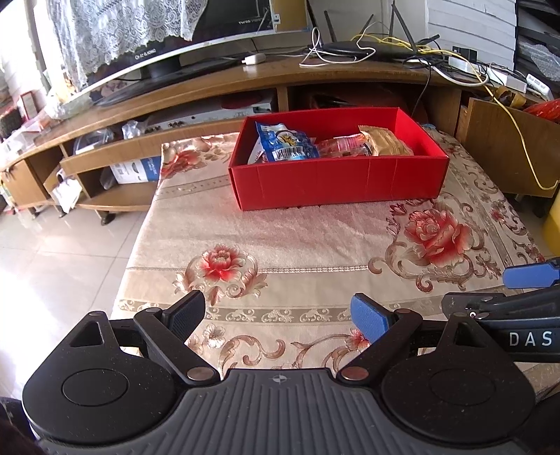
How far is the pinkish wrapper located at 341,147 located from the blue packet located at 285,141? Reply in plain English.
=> Roughly 7.8 cm in a straight line.
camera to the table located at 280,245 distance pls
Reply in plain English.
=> Roughly 29.7 cm.
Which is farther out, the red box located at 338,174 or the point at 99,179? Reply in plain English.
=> It's the point at 99,179.
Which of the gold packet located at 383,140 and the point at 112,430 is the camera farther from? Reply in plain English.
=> That would be the gold packet located at 383,140.
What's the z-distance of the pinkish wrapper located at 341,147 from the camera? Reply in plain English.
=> About 33.6 cm from the camera.
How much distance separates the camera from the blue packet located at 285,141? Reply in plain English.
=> The camera is 32.1 cm from the blue packet located at 285,141.
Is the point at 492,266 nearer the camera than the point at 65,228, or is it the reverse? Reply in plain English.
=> The point at 492,266 is closer to the camera.
